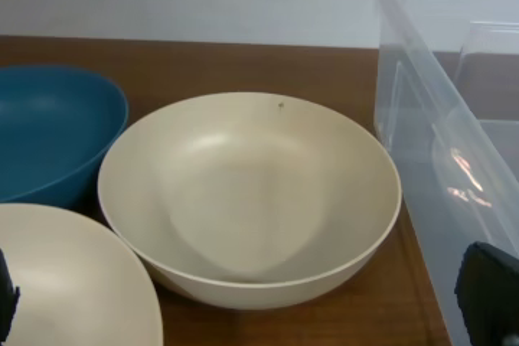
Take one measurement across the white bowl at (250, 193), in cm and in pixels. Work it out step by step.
Physical size ≈ 18.4 cm
Opposite edges: (100, 200), (400, 200)
Size in pixels = 400 - 100 = 300 px
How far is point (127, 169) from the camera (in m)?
0.33
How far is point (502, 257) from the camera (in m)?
0.08
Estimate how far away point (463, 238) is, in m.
0.22
